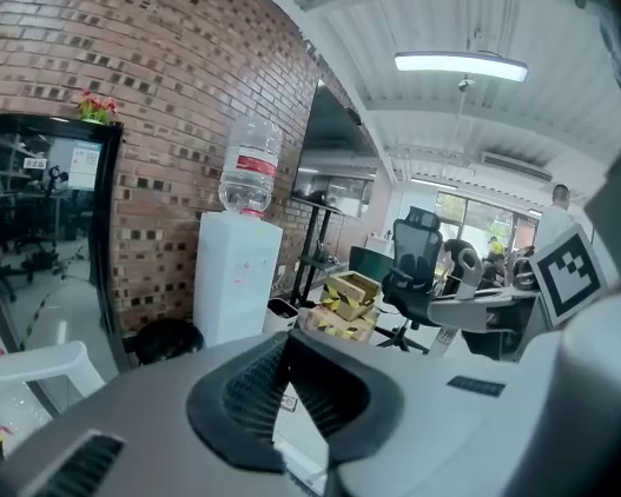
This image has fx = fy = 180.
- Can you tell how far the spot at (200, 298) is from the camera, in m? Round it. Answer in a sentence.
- Measured from the camera, the spot at (200, 298) is 0.8 meters away.
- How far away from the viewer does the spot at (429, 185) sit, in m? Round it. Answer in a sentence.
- Looking through the camera, the spot at (429, 185) is about 5.1 meters away.
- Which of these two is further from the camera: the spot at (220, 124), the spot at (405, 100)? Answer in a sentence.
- Comparing the spot at (405, 100) and the spot at (220, 124), the more distant object is the spot at (405, 100).
